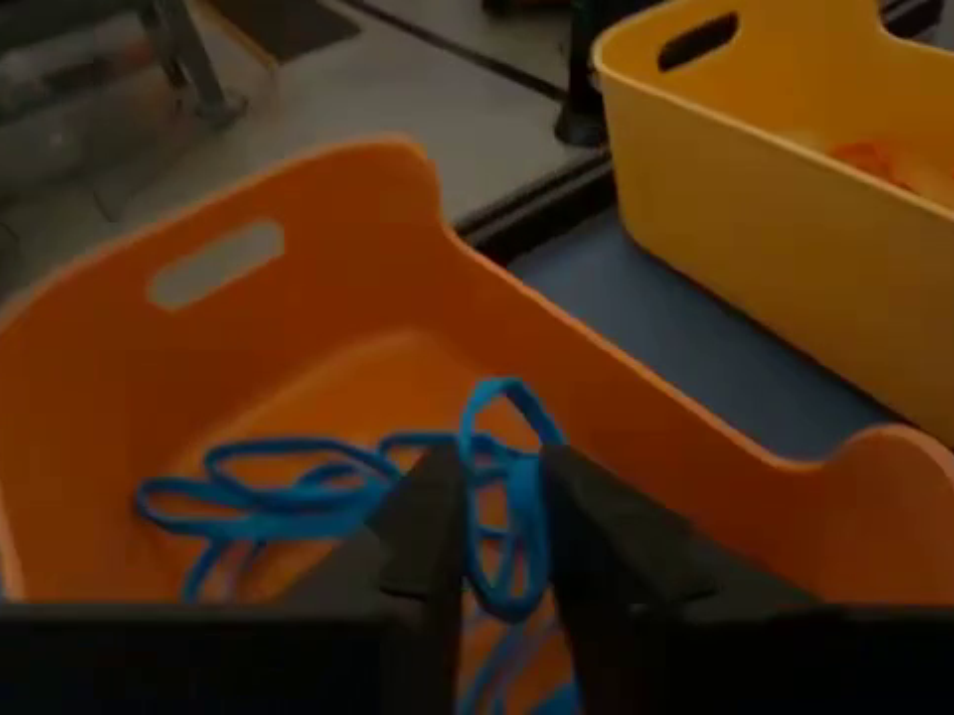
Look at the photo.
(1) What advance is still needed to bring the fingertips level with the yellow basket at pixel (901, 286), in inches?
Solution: Around 2.8 inches.
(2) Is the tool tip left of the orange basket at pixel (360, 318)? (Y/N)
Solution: N.
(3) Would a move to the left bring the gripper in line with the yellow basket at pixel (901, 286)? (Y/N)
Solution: N.
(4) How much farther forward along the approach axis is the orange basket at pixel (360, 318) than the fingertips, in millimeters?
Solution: Around 141 millimeters.
